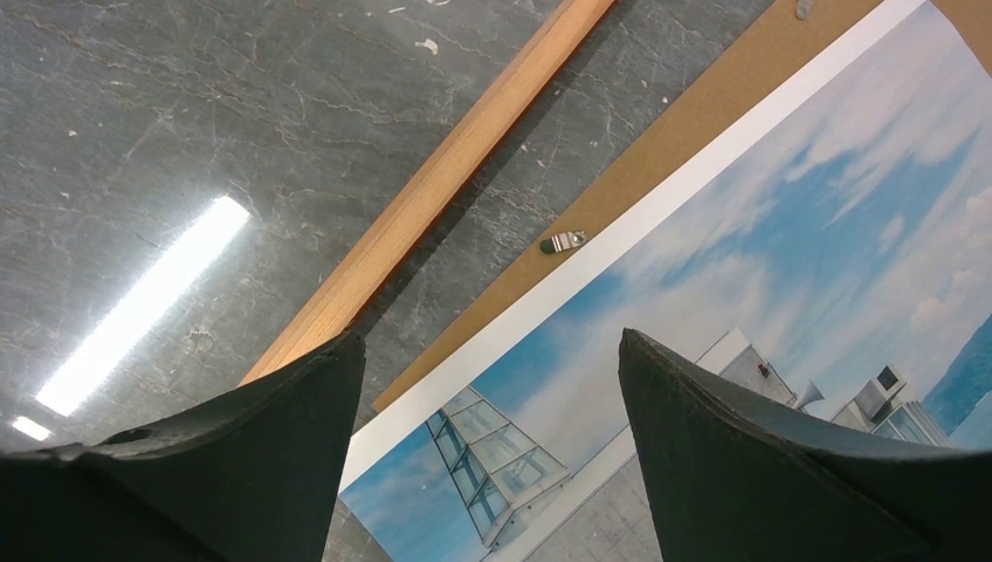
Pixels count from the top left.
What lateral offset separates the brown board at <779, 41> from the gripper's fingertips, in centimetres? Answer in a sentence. With respect to the gripper tips, the lateral displacement of the brown board at <779, 41> is 15.0 centimeters right.
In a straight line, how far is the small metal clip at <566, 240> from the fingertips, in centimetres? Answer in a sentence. The distance separating the small metal clip at <566, 240> from the fingertips is 9.5 centimeters.
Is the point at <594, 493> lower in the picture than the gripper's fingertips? Yes.
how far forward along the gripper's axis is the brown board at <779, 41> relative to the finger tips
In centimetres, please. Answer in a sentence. The remaining forward travel before the fingers are even with the brown board at <779, 41> is 18.2 centimeters.
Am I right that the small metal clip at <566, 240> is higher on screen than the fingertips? Yes.
